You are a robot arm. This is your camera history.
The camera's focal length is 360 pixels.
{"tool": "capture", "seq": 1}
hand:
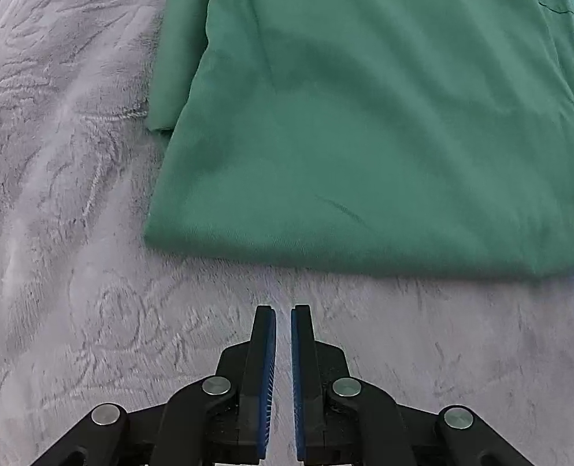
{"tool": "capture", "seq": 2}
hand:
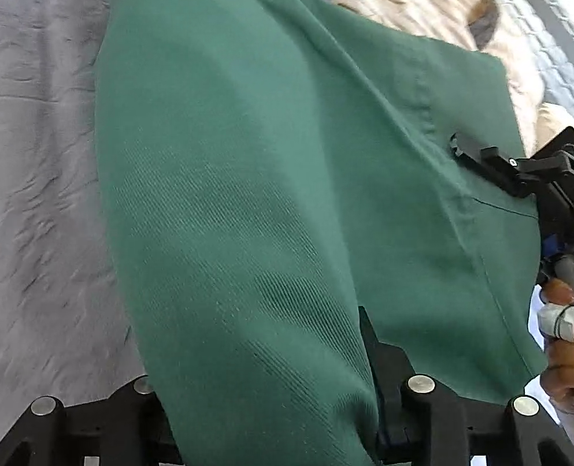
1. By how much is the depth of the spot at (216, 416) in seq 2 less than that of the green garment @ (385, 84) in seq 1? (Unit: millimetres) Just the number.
118
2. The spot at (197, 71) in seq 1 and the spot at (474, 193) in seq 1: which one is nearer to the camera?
spot at (197, 71) in seq 1
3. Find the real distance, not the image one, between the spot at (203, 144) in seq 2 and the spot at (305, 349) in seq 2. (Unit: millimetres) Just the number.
60
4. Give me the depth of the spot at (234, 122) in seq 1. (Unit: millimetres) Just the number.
169
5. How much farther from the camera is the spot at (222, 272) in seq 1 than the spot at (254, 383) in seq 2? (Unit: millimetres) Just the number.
112
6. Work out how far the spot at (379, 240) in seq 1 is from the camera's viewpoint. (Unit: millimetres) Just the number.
185
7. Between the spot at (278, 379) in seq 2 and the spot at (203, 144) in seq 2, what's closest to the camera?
spot at (278, 379) in seq 2
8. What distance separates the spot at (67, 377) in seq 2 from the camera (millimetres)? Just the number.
172
